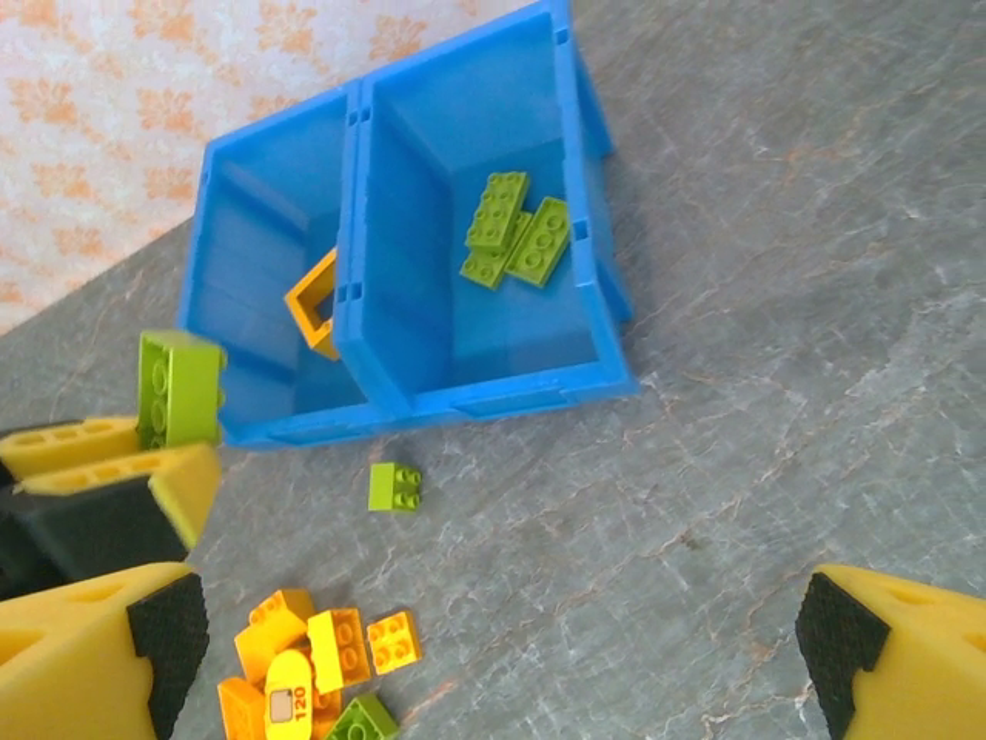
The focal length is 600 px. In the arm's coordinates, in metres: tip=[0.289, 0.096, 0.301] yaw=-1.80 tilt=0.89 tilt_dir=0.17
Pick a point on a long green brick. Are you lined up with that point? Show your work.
Long green brick: at (501, 201)
Where the gripper would land if lowered straight down: (724, 583)
Offset right in the picture ≈ -0.119 m
Offset up in the picture ≈ 0.266 m
Picture right, in the arm's axes = (cos(yaw), sin(yaw)) = (cos(-1.80), sin(-1.80)) = (-0.227, -0.974)
Picture up, in the arm's axes = (-sin(yaw), cos(yaw)) = (0.974, -0.227)
Move = offset right × picture right + offset up × picture up = -0.119 × (-0.227, -0.974) + 0.266 × (0.974, -0.227) = (0.286, 0.056) m
New position = tip + move = (0.289, 0.096) + (0.286, 0.056) = (0.575, 0.152) m
Length of the move = √(0.286² + 0.056²) = 0.291 m
Lined up (within 0.02 m)? 0.291 ≥ 0.02, so no
